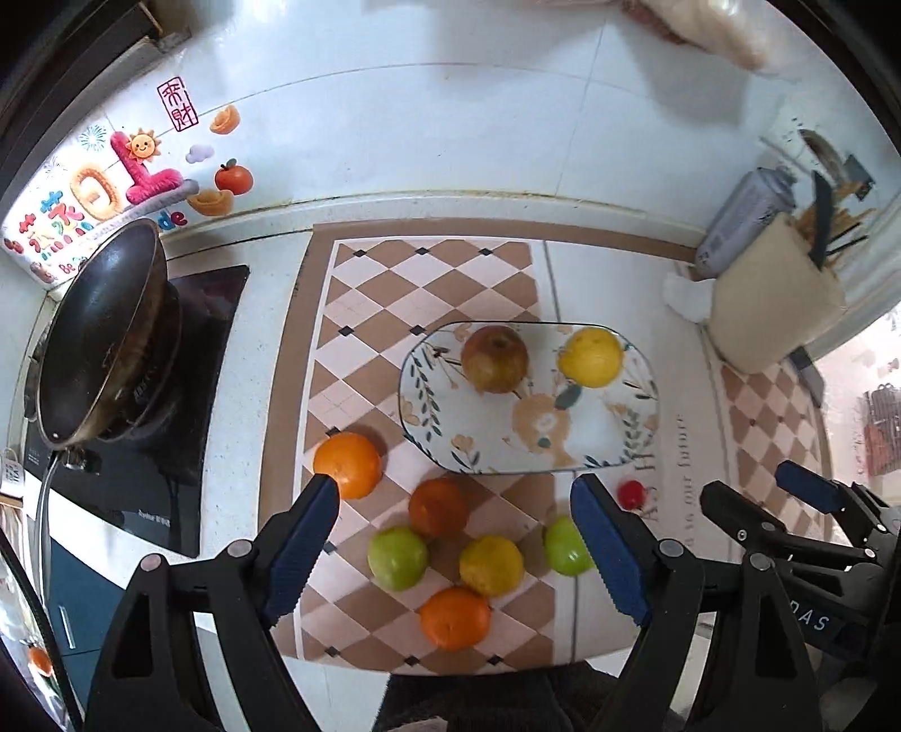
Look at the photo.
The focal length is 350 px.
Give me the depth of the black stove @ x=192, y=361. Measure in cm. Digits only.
36.7
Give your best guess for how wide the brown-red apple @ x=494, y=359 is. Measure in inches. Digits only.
2.5
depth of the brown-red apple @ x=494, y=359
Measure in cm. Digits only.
30.9
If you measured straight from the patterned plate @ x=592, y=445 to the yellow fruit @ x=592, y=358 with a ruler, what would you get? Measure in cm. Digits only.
9.2
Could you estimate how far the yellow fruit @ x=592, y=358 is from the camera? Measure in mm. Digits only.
315
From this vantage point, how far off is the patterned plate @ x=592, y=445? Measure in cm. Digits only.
33.4
